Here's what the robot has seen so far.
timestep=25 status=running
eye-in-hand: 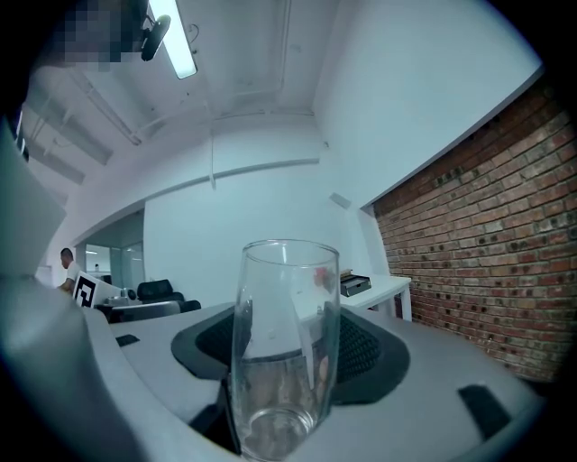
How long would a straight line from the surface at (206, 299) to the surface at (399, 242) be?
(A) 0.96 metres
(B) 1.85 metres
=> B
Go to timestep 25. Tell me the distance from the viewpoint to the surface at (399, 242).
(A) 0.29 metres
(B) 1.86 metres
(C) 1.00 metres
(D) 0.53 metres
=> C
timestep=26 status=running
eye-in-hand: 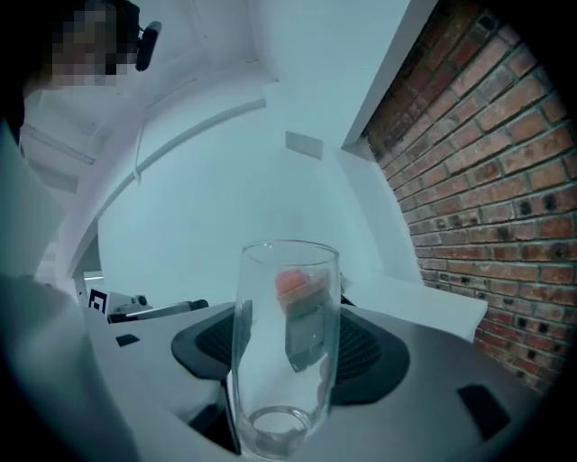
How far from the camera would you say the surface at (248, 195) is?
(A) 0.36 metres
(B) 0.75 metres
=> B
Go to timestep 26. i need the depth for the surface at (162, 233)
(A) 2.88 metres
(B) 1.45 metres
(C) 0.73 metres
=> C
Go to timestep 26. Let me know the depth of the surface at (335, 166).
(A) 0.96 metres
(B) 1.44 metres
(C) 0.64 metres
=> C
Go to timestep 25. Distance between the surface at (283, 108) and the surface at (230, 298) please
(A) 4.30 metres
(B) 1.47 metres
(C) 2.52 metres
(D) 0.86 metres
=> C
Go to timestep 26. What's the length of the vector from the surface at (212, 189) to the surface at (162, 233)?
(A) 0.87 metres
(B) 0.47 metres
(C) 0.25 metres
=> B
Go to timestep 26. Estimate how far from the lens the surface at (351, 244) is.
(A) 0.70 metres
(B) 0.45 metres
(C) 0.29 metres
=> A
